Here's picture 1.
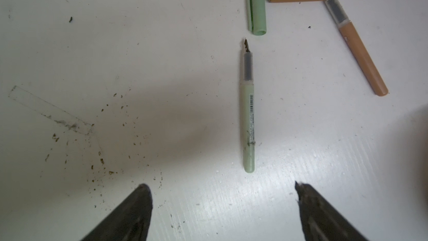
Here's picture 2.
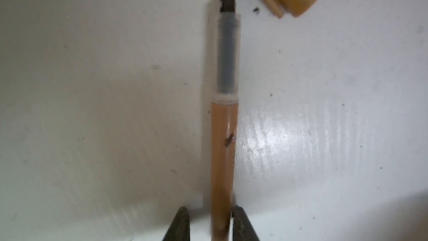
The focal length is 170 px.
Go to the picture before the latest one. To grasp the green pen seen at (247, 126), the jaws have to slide right.
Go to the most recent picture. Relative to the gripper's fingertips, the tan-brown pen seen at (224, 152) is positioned 0.2 in right, 1.5 in up and 0.1 in forward.
